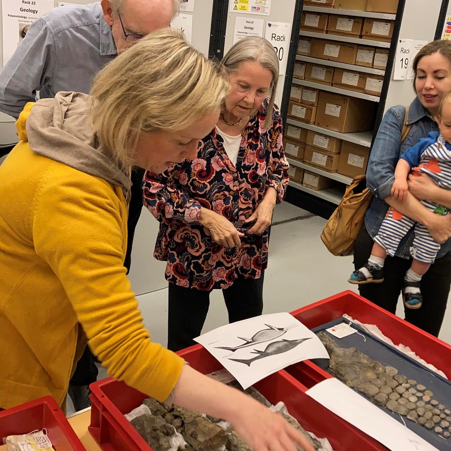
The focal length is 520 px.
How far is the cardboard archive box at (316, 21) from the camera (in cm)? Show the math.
Edge pixels: (300, 20), (327, 23)
Actual size: about 24.5 cm
Size in pixels = sqrt((327 - 300)^2 + (23 - 20)^2) = 27 px
Depth = focal length * actual size / size in pixels = 520 * 24.5 / 27 = 471.9 cm
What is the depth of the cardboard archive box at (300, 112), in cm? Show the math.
Edge pixels: (288, 109), (315, 116)
Actual size: about 26.6 cm
Size in pixels = sqrt((315 - 288)^2 + (116 - 109)^2) = 28 px
Depth = focal length * actual size / size in pixels = 520 * 26.6 / 28 = 494.0 cm
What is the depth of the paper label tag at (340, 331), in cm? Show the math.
Edge pixels: (326, 329), (357, 331)
Actual size: about 9.7 cm
Size in pixels = sqrt((357 - 326)^2 + (331 - 329)^2) = 31 px
Depth = focal length * actual size / size in pixels = 520 * 9.7 / 31 = 162.7 cm
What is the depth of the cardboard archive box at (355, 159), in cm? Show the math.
Edge pixels: (356, 143), (349, 177)
Actual size: about 30.7 cm
Size in pixels = sqrt((356 - 349)^2 + (177 - 143)^2) = 35 px
Depth = focal length * actual size / size in pixels = 520 * 30.7 / 35 = 456.1 cm
